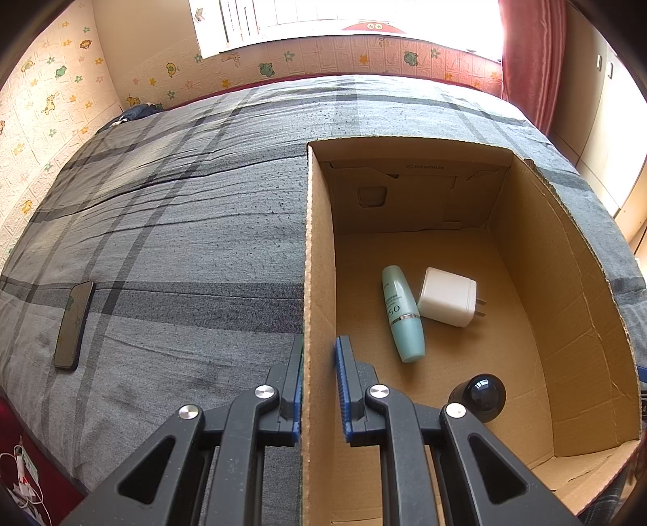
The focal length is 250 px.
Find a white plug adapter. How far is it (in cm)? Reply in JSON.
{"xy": [447, 297], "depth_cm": 18.7}
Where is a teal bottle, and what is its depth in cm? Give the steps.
Location: (402, 313)
Opposite edges: (387, 317), (418, 309)
Apparent size = sqrt((418 - 387)^2 + (317 - 309)^2) = 32 px
Real size ≈ 2.6 cm
Distance = focal length * real size / apparent size = 250 * 2.6 / 32 = 20.3 cm
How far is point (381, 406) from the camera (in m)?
0.073
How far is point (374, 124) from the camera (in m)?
0.433
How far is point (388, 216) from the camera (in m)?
0.255
